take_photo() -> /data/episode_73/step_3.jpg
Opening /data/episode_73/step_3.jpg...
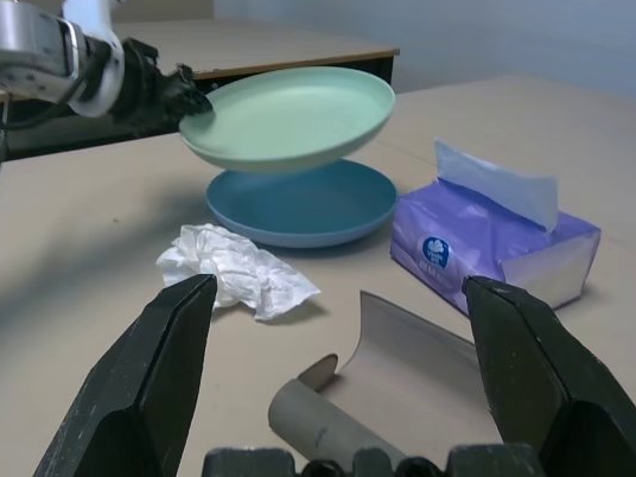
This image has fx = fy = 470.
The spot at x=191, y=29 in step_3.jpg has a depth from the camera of 1.819 m.
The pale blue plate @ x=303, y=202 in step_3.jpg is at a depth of 0.486 m.
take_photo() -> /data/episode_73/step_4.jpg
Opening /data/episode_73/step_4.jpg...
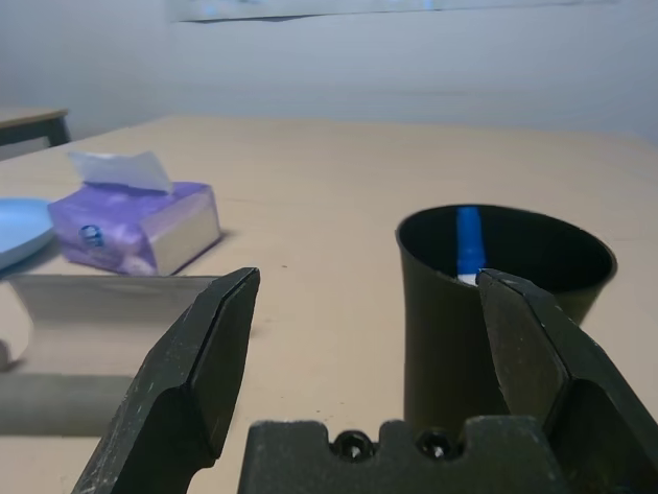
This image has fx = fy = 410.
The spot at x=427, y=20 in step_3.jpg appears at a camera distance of 1.698 m.
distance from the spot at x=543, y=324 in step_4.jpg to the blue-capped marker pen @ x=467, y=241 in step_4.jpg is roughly 0.112 m
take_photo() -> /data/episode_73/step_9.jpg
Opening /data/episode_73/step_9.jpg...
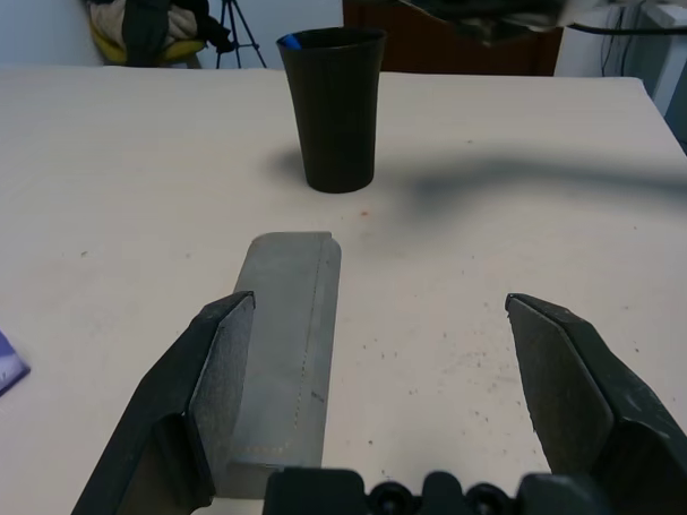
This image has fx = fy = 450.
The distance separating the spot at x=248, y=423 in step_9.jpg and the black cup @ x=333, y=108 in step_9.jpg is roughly 0.232 m.
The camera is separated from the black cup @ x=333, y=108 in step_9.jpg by 0.324 m.
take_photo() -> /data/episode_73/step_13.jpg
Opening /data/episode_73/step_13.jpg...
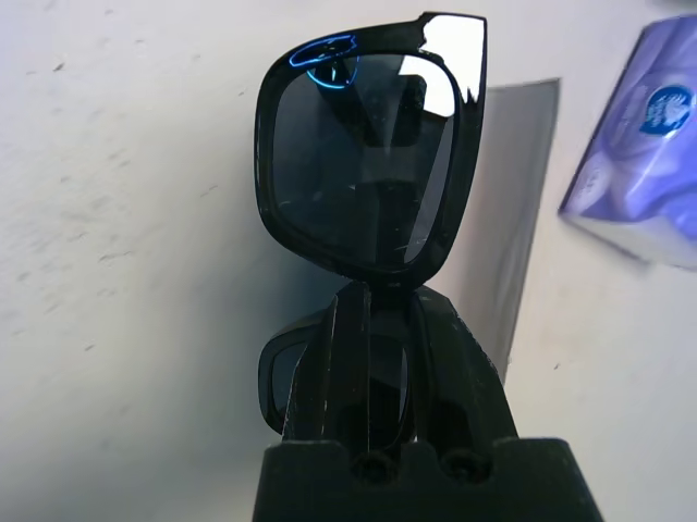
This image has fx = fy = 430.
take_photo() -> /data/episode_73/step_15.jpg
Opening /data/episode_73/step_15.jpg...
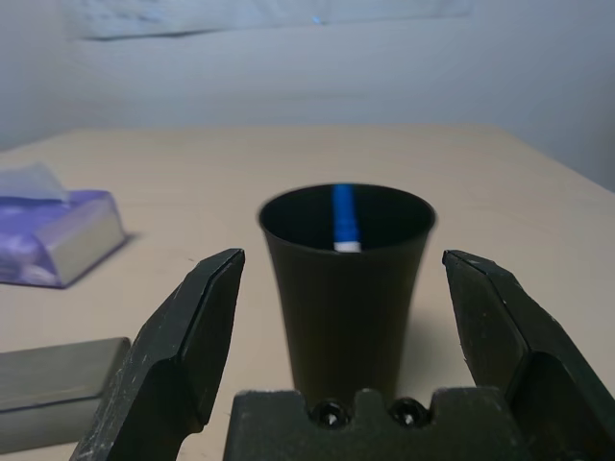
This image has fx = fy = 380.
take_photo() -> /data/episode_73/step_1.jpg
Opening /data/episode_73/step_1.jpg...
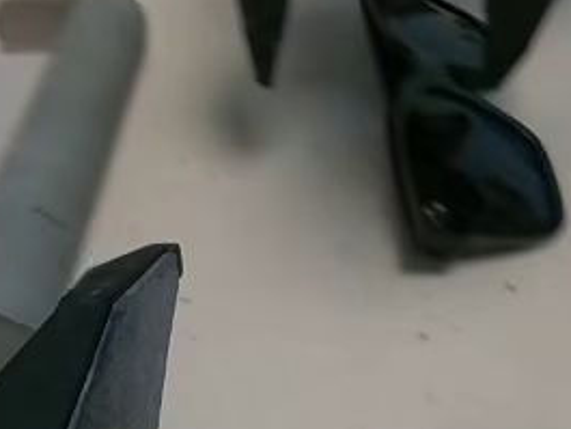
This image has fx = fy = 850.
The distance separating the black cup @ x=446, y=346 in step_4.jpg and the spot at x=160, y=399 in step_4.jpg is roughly 0.115 m.
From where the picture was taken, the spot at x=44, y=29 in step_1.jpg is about 0.308 m away.
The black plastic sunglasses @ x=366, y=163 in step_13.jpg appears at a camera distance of 0.110 m.
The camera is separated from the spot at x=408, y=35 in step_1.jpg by 0.281 m.
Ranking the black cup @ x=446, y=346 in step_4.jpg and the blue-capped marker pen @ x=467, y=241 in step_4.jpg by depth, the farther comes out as the blue-capped marker pen.
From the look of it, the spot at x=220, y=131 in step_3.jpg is 0.438 m from the camera.
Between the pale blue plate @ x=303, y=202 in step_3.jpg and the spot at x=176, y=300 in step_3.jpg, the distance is 0.387 m.
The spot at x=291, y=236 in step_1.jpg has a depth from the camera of 0.239 m.
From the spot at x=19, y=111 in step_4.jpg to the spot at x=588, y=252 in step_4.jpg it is 1.672 m.
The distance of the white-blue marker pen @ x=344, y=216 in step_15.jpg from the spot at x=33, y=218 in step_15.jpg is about 0.297 m.
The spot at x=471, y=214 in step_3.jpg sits 0.353 m from the camera.
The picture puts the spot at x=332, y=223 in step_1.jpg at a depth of 0.241 m.
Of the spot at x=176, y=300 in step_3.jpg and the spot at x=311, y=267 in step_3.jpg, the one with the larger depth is the spot at x=311, y=267 in step_3.jpg.
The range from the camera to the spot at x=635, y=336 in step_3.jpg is 0.334 m.
